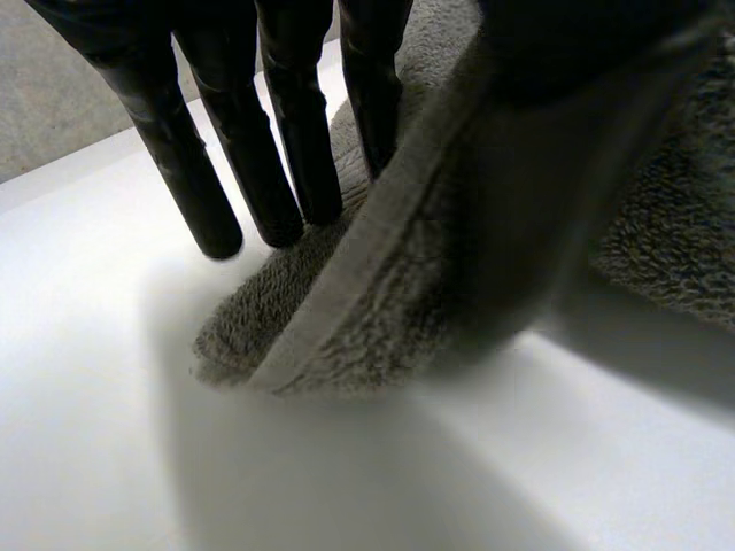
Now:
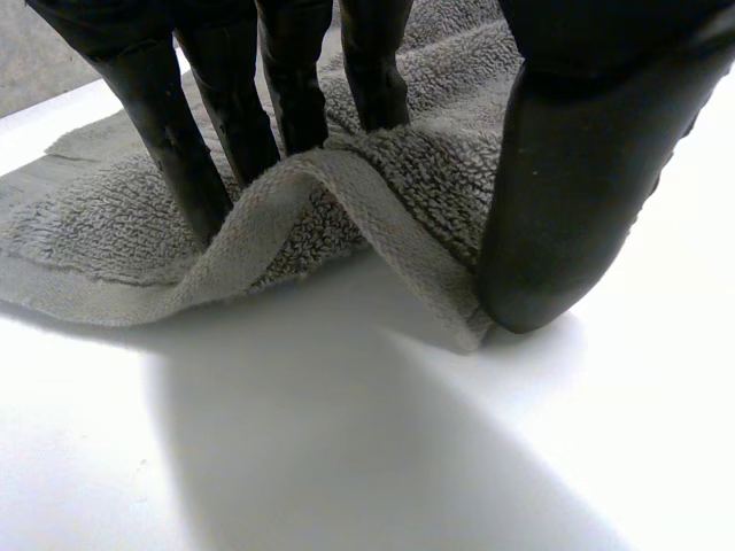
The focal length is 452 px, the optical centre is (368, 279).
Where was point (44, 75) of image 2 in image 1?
[98, 114]
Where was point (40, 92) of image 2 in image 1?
[93, 132]
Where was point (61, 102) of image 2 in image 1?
[117, 144]
